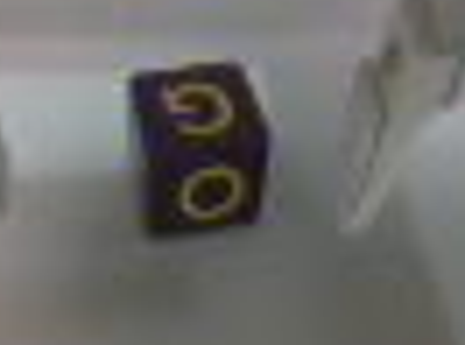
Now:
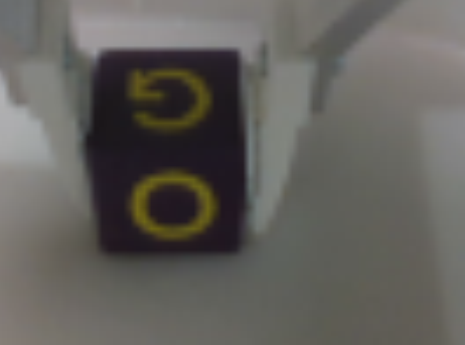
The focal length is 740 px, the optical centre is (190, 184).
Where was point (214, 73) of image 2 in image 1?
[232, 89]
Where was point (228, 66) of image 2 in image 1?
[241, 82]
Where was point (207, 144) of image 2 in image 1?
[243, 146]
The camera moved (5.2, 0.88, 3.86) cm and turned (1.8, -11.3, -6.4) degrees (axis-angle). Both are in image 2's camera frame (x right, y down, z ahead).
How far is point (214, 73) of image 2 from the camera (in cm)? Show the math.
Match in image 1: (232, 89)
Lens distortion: small
Without the rotation = (232, 89) rotated by (-1.8, 11.3, 6.4) degrees = (391, 124)
Parallax in x = 391 - 214 = 177 px
Pixels from centre = 391 - 190 = 201 px
Depth = (focal length * move right - pixels from centre * move ahead) / parallax = (740 * 5.2 - 201 * 3.86) / 177 = (3848 - 775.86) / 177 = 3072.14 / 177 = 17.4 cm
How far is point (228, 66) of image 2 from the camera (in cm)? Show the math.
Match in image 1: (241, 82)
Lens distortion: small
Without the rotation = (241, 82) rotated by (-1.8, 11.3, 6.4) degrees = (401, 117)
Parallax in x = 401 - 228 = 173 px
Pixels from centre = 401 - 190 = 211 px
Depth = (focal length * move right - pixels from centre * move ahead) / parallax = (740 * 5.2 - 211 * 3.86) / 173 = (3848 - 814.46) / 173 = 3033.54 / 173 = 17.5 cm
